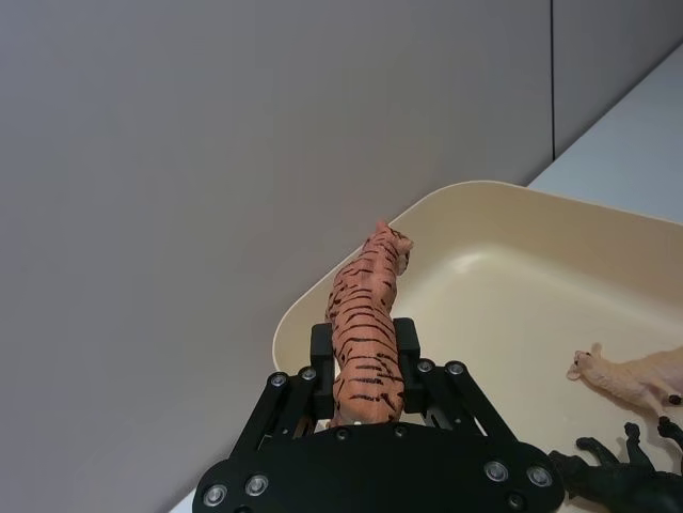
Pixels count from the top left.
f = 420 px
The distance between the camera and the spot at (470, 244) comes out to 404 mm.
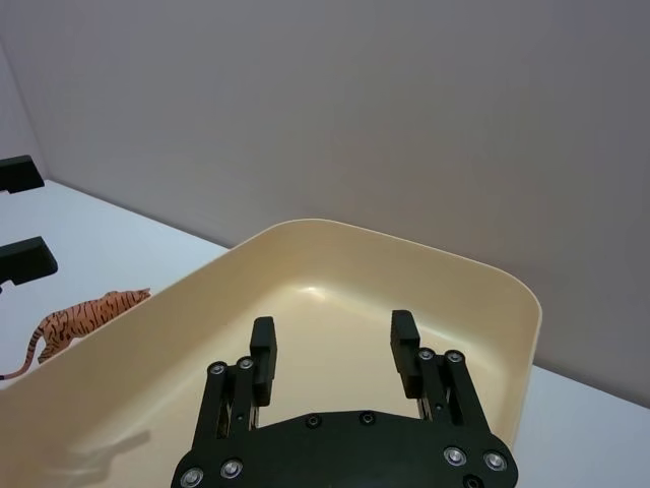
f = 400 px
The distance between the camera and the spot at (540, 16) comes out to 234 mm.
